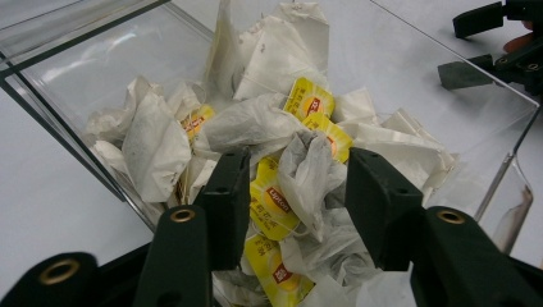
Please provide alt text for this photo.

Black gripper fingers reach towards a pile of crumpled white packets with yellow labels in a clear container.

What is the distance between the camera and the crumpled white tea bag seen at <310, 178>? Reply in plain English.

The z-distance from the camera to the crumpled white tea bag seen at <310, 178> is 11.3cm.

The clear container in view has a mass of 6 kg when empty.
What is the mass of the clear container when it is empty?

The clear container has a mass of 6 kg when empty.

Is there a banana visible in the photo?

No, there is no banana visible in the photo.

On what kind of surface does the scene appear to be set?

A plain, pale surface

